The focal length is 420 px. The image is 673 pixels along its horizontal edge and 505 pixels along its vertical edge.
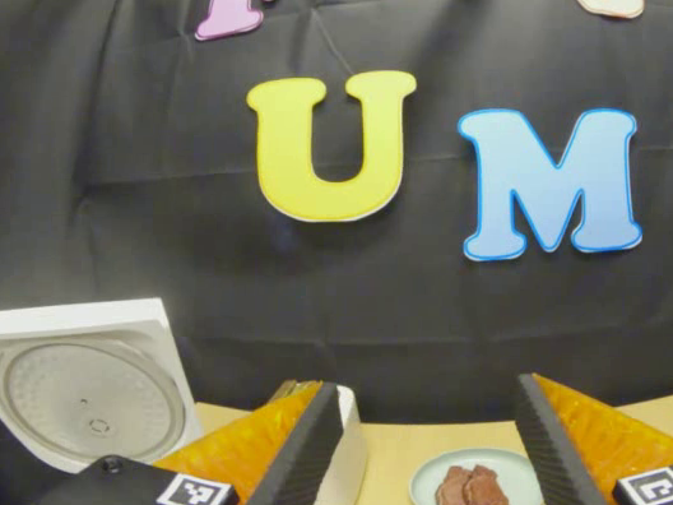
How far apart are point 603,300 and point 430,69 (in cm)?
66.2

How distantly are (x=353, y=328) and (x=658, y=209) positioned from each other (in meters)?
0.710

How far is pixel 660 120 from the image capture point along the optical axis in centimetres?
60.7

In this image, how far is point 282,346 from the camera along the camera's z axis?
90.0 cm

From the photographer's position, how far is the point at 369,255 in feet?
2.717

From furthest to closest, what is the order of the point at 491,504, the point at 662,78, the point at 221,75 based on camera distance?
the point at 221,75
the point at 662,78
the point at 491,504

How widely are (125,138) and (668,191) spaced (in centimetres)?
129.3

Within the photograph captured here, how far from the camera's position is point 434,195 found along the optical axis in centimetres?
77.8

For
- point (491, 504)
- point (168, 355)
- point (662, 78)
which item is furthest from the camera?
point (662, 78)

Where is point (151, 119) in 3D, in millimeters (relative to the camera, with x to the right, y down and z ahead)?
(-489, -359, 913)

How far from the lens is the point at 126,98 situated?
3.027 feet

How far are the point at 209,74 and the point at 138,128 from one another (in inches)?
9.55

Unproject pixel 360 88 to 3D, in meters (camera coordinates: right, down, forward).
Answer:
(0.039, -0.387, 0.790)

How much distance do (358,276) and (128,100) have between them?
0.797m

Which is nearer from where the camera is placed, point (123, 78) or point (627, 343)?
point (627, 343)

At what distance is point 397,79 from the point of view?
767 mm

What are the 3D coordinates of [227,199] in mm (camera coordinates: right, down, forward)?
(-248, -128, 886)

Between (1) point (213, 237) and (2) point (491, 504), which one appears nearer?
(2) point (491, 504)

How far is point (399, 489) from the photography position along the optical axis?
1.965ft

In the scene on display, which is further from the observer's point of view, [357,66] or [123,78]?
[123,78]

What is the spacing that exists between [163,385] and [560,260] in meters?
0.723

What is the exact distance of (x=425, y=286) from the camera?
80.7cm

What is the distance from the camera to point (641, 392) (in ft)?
2.290
